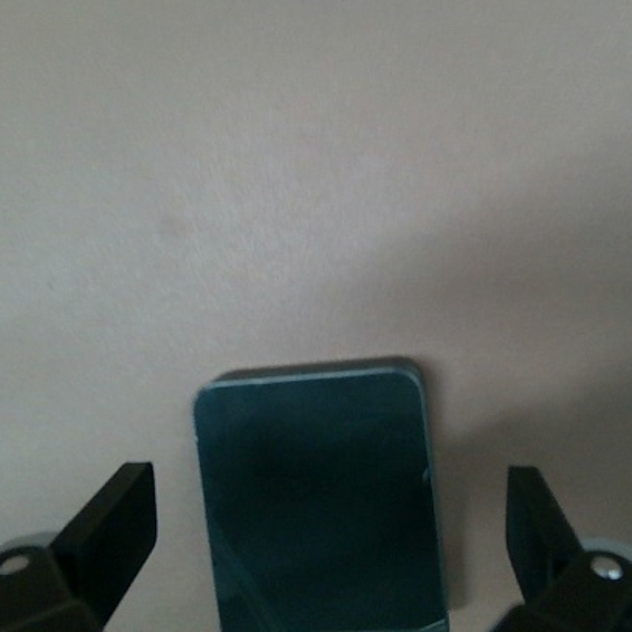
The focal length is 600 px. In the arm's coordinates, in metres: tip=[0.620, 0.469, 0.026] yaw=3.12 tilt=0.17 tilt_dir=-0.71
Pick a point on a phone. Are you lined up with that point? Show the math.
Phone: at (315, 453)
Going straight down, the gripper lands at: (347, 458)
Gap right in the image ≈ -0.010 m
Gap up in the image ≈ 0.001 m
Image right, in the arm's axes = (cos(yaw), sin(yaw)) = (cos(3.12), sin(3.12)) = (-1.000, 0.022)
Image up, in the arm's axes = (-sin(yaw), cos(yaw)) = (-0.022, -1.000)
Move = gap right · image right + gap up · image up = -0.010 · (-1.000, 0.022) + 0.001 · (-0.022, -1.000) = (0.010, -0.001) m
New position = tip + move = (0.620, 0.469) + (0.010, -0.001) = (0.630, 0.468) m
Length of the move = √(0.010² + (-0.001)²) = 0.010 m
Lined up (within 0.02 m)? 0.010 < 0.02, so yes
